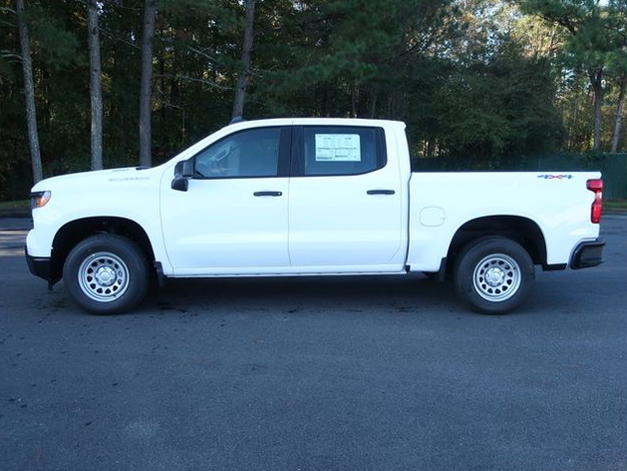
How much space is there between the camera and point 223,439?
3551 mm

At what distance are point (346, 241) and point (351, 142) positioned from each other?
3.55 feet

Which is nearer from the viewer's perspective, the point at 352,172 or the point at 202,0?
the point at 352,172

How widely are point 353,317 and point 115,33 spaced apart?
901 inches

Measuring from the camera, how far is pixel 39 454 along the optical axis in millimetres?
3380

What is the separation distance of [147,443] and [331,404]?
124 cm

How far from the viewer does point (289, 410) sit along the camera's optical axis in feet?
13.0

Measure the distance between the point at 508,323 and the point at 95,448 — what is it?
4.21 m

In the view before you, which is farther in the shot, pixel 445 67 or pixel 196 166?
pixel 445 67

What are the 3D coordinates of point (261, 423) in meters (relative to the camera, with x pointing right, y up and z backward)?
(-0.33, -1.19, -3.77)

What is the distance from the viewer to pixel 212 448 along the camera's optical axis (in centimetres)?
344

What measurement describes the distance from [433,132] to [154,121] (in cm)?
1410

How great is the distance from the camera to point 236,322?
6.02m

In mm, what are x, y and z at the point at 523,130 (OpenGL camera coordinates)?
(9661, 4831, -27234)

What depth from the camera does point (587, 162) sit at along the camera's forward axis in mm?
26761

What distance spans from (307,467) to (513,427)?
4.52 ft

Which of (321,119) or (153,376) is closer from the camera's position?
(153,376)

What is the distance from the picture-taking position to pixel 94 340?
17.8 ft

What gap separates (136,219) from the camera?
6.08m

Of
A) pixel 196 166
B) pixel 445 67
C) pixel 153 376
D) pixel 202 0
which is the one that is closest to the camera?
pixel 153 376

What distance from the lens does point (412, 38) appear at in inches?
1060

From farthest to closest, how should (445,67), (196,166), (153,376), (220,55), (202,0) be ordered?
(445,67), (220,55), (202,0), (196,166), (153,376)

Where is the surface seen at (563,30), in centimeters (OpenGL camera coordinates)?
(1259, 1031, -2985)
